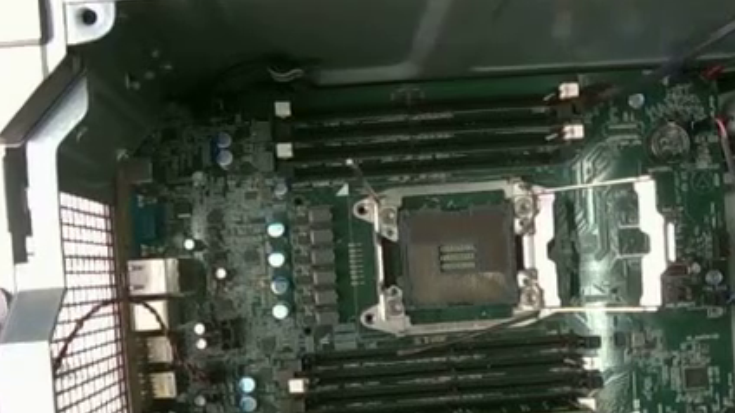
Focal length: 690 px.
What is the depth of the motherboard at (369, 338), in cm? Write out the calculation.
Physical size ≈ 30.3 cm
Edge pixels: (140, 343), (729, 332)
Size in pixels = √((729 − 140)² + (343 − 332)²) = 589 px
Distance = focal length × physical size ÷ size in pixels = 690 × 30.3 ÷ 589 = 35.5 cm
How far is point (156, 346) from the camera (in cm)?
33.6
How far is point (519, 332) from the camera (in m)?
0.355
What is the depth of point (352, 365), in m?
0.352
